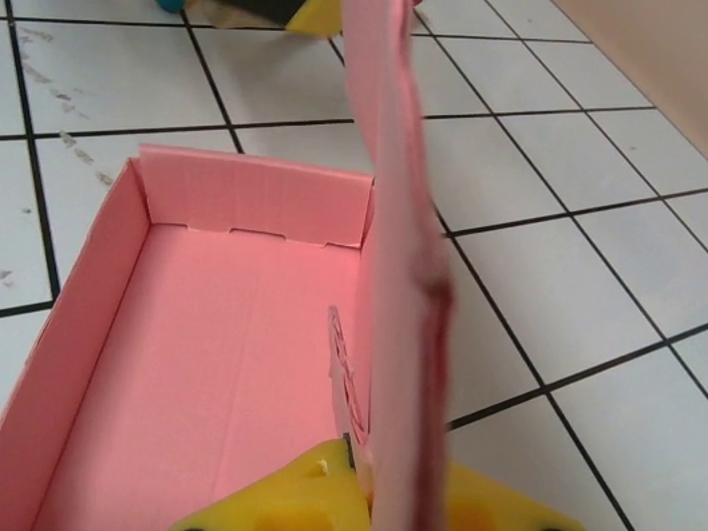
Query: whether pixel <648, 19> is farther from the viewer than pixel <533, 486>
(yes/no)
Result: Yes
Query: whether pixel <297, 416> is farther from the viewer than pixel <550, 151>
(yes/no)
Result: No
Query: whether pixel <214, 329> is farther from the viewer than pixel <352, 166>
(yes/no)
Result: No
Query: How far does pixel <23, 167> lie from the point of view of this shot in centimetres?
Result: I'd say 24.9 cm.
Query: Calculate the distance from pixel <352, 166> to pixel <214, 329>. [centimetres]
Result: I get 14.3 cm.
